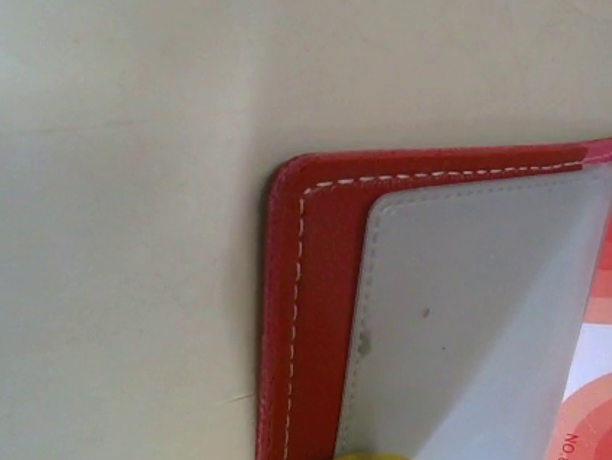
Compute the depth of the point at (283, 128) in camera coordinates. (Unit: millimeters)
About 68 mm.
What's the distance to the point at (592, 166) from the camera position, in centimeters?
That's 10 cm.
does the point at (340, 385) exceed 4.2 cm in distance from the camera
Yes.
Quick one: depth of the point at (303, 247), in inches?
The camera is 3 in from the point at (303, 247).
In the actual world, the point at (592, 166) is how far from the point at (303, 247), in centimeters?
Somewhere around 6 cm.
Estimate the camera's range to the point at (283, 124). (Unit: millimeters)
Roughly 68 mm from the viewpoint.
